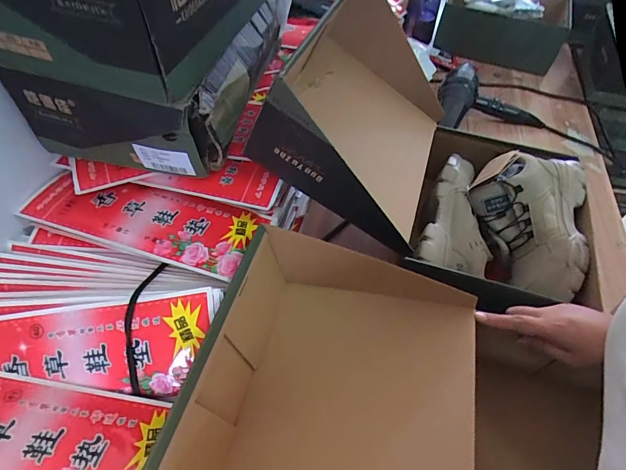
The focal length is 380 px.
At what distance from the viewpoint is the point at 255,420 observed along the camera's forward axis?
43.5cm

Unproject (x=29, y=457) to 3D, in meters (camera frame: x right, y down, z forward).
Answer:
(-0.254, 0.200, 0.342)

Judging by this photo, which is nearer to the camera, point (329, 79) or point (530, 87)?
point (329, 79)

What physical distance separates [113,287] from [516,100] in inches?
41.63

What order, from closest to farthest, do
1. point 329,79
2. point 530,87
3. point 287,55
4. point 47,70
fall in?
point 47,70, point 329,79, point 287,55, point 530,87

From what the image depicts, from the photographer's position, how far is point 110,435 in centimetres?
36.5

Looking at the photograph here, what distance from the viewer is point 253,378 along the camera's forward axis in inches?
17.95

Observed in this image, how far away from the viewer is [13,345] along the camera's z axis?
1.312 feet

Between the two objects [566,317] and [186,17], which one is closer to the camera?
[186,17]

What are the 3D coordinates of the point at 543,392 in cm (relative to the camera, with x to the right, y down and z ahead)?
(32.3, 22.1, 53.5)

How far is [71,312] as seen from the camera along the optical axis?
40.0 centimetres

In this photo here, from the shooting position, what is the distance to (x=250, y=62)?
0.464 m

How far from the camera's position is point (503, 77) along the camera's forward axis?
41.26 inches

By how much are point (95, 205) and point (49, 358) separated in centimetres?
18.5

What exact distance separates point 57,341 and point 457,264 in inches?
20.00

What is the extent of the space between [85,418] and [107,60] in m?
0.336

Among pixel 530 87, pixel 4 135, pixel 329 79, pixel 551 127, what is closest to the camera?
pixel 4 135

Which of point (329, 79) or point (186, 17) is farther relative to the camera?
point (329, 79)

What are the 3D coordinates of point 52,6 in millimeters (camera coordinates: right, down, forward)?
(-205, -181, 301)

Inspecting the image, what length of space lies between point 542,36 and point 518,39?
0.093 m

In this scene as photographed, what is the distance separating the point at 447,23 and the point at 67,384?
4.074ft

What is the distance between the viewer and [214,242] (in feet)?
1.484

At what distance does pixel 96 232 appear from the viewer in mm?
451
